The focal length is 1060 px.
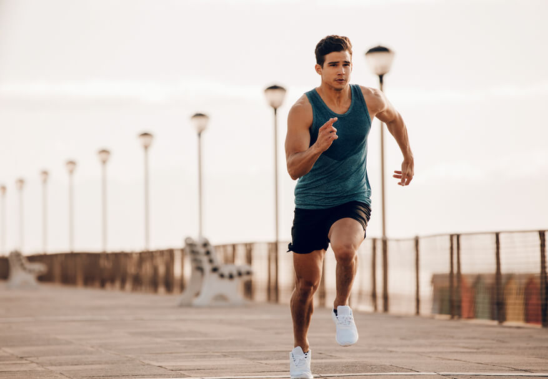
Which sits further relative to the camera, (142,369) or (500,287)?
(500,287)

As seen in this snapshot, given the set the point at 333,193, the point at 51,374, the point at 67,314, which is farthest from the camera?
the point at 67,314

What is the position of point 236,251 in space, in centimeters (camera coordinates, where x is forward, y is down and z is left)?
(2505, 147, 88)

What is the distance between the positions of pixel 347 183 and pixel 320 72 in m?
0.70

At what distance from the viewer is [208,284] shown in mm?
20141

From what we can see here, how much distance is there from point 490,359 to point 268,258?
14626 millimetres

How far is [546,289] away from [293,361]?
7400 mm

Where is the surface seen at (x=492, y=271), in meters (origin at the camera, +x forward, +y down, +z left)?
(14.40, 1.11, -2.96)

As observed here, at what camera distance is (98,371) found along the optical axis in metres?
7.80

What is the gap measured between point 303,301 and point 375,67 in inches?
475

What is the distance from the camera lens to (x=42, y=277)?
51.1m

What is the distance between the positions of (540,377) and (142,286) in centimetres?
2765

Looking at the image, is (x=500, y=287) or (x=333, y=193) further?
(x=500, y=287)

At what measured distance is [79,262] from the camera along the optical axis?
145 ft

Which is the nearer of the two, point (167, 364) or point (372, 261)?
point (167, 364)

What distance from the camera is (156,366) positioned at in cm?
816

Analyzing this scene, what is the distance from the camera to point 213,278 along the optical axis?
20.0 meters

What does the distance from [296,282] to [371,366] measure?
1579 mm

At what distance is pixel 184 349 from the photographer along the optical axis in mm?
9812

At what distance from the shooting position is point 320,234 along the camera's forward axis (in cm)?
648

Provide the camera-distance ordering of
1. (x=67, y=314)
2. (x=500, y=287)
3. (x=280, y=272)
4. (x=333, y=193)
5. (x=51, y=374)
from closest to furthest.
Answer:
(x=333, y=193) < (x=51, y=374) < (x=500, y=287) < (x=67, y=314) < (x=280, y=272)

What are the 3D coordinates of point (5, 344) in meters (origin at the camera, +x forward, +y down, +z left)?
(10.61, 1.55, 2.68)

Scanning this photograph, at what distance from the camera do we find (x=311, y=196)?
21.3ft
